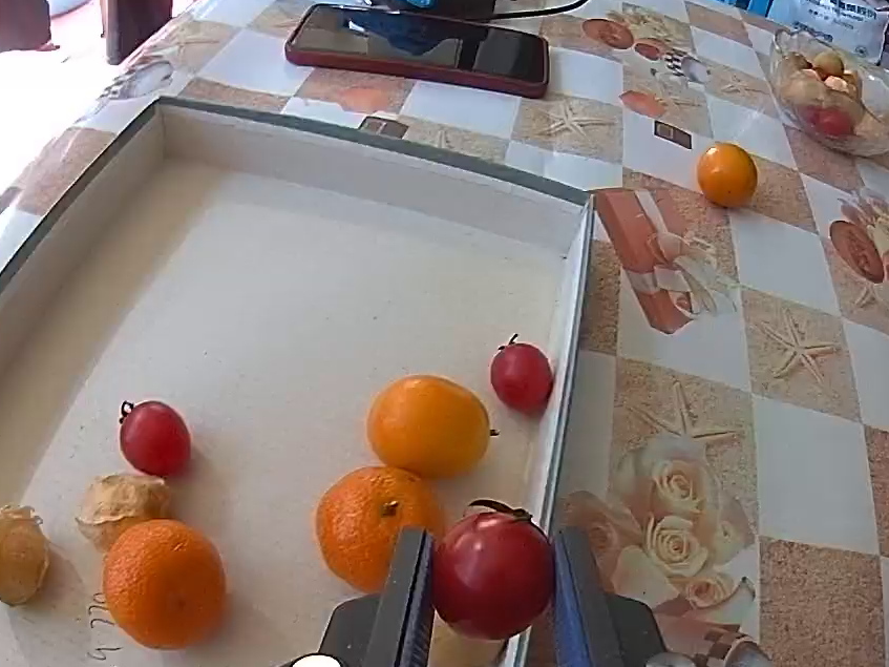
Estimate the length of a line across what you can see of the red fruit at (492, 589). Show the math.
Actual size ≈ 2.5 cm
Edges: (490, 641), (497, 501)
Size in the image = sqrt((497 - 490)^2 + (641 - 501)^2) = 140 px
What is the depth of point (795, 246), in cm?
32.4
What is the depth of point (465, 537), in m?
0.110
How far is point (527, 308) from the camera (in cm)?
26.0
